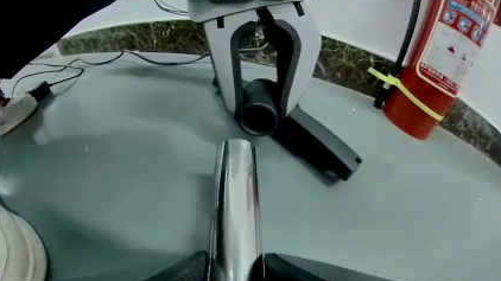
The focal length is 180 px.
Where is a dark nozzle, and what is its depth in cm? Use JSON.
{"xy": [259, 116], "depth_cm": 17.5}
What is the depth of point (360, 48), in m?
0.320
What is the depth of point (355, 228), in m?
0.165
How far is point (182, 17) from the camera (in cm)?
39.8
